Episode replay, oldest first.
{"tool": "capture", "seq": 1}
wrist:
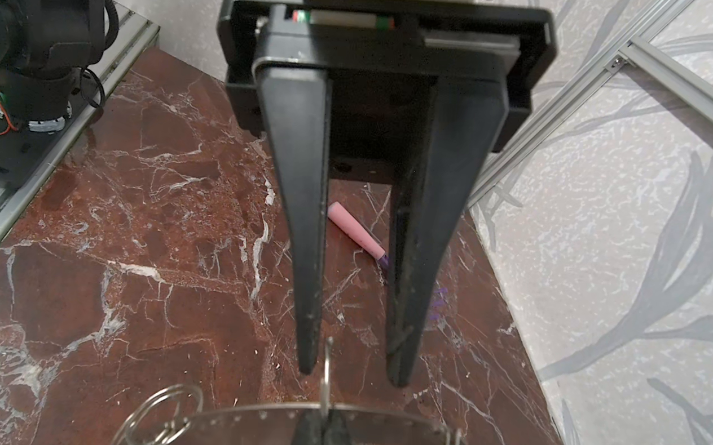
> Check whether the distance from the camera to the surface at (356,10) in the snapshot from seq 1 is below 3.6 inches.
No.
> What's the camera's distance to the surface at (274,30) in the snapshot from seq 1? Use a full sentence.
From the lens, the surface at (274,30) in the snapshot from seq 1 is about 4.3 inches away.
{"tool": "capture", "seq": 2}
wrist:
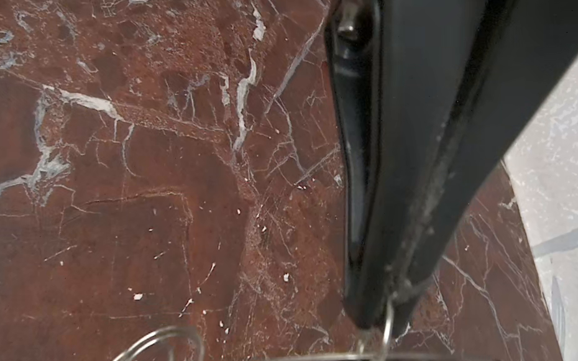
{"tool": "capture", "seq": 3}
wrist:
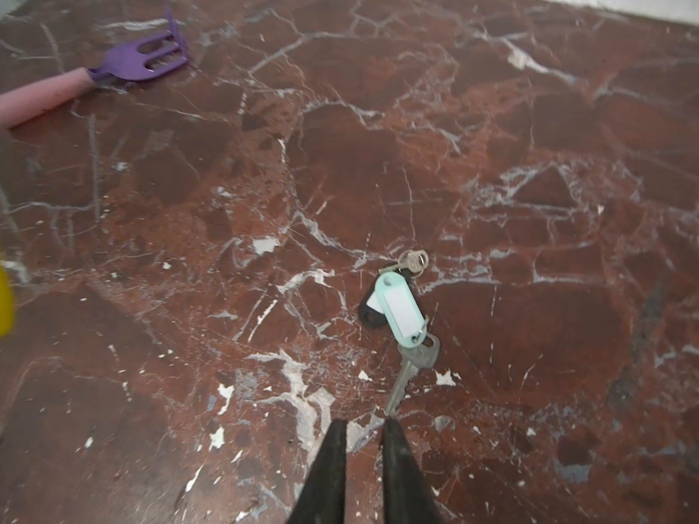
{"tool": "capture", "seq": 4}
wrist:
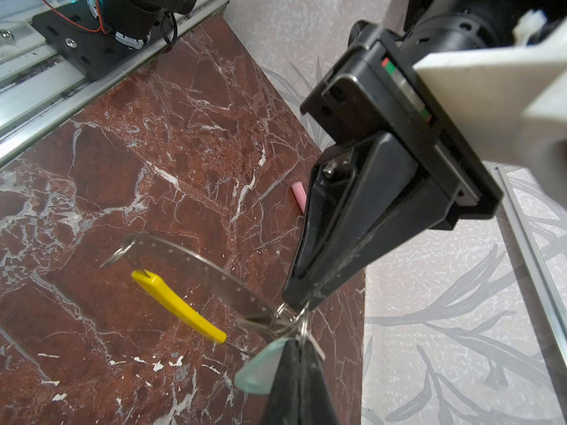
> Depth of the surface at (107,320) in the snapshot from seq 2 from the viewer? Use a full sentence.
The surface at (107,320) in the snapshot from seq 2 is at a depth of 11.2 inches.
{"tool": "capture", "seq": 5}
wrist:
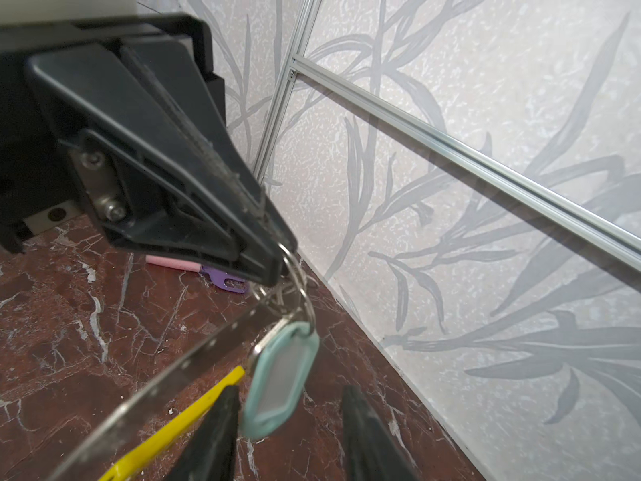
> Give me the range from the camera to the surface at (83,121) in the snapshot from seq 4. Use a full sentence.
The camera sees the surface at (83,121) in the snapshot from seq 4 at a depth of 11.6 inches.
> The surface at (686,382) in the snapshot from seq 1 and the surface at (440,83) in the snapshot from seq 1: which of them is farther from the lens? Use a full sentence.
Checking the surface at (686,382) in the snapshot from seq 1 against the surface at (440,83) in the snapshot from seq 1, the farther from the camera turns out to be the surface at (686,382) in the snapshot from seq 1.
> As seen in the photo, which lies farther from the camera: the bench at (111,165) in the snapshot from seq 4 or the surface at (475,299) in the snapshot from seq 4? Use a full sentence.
From the camera's viewpoint, the farther of the bench at (111,165) in the snapshot from seq 4 and the surface at (475,299) in the snapshot from seq 4 is the surface at (475,299) in the snapshot from seq 4.
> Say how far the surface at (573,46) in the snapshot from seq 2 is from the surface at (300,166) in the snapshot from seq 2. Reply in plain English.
Straight-line distance, the surface at (573,46) in the snapshot from seq 2 to the surface at (300,166) in the snapshot from seq 2: 14.0 inches.
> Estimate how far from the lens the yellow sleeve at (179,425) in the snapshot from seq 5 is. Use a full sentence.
The yellow sleeve at (179,425) in the snapshot from seq 5 appears at a camera distance of 3.4 inches.
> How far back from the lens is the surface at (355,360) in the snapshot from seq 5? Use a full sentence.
The image puts the surface at (355,360) in the snapshot from seq 5 at a depth of 21.8 inches.
